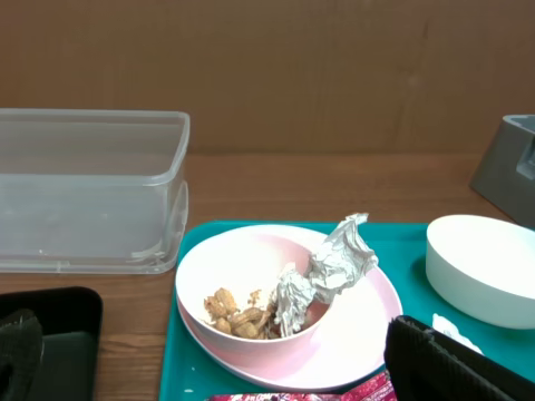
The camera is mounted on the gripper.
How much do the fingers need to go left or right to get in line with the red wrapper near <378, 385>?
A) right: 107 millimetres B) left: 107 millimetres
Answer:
A)
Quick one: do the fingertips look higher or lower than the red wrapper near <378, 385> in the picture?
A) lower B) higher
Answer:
B)
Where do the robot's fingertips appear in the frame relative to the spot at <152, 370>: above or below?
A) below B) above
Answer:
B)
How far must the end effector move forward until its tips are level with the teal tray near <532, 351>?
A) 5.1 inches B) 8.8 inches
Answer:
A)
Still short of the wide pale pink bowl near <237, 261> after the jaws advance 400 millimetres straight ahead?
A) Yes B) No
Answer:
B)
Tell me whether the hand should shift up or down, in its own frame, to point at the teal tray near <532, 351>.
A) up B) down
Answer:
B)
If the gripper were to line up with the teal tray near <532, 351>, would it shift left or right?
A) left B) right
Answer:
B)
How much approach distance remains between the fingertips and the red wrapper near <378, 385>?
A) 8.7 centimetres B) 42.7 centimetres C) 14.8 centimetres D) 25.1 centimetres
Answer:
A)
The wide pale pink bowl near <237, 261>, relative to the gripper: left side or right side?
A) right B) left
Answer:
A)
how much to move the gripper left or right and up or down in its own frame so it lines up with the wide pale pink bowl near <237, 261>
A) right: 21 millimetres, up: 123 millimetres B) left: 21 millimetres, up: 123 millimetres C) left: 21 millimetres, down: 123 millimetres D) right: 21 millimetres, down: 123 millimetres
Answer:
D)
